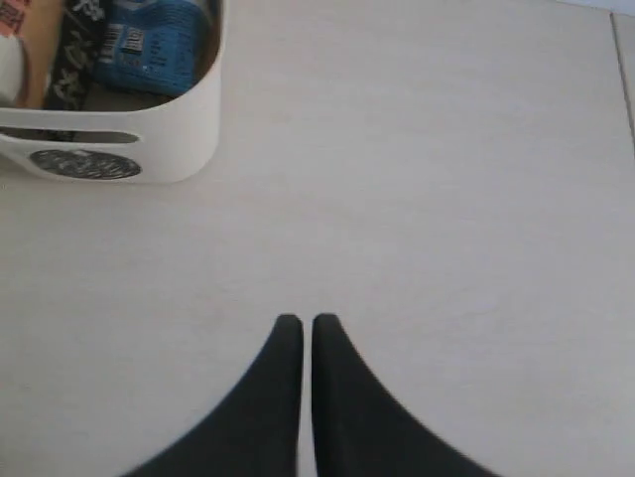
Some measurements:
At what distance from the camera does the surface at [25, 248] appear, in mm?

Roughly 364 millimeters from the viewpoint.

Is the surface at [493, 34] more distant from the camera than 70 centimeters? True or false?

false

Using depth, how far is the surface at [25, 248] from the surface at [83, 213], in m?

Around 0.047 meters.

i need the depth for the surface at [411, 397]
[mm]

Maybe 373 millimeters.

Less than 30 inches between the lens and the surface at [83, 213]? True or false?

true

